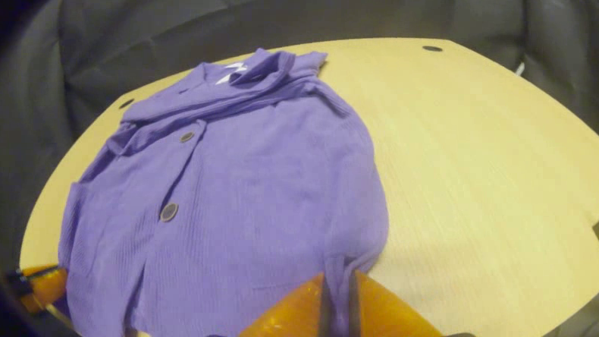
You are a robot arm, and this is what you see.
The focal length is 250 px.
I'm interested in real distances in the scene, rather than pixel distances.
How far is pixel (449, 204) located from pixel (411, 193)? No need to be exact.
About 3cm apart.
Of the garment at (230, 196) and pixel (449, 204), which has the smaller depth?
Pixel (449, 204) is nearer.
What is the range offset of pixel (275, 109) behind pixel (443, 190)? No need to be exact.
Depth difference is 14cm.
Guess how far pixel (411, 193) is from the lens. No need to be exact.
I'd say 18cm.
nearer the camera? pixel (233, 285) or pixel (415, 200)
It looks like pixel (233, 285) is nearer.
What's the z-distance of pixel (525, 250) from the camera? No need to be exact.
12cm from the camera.
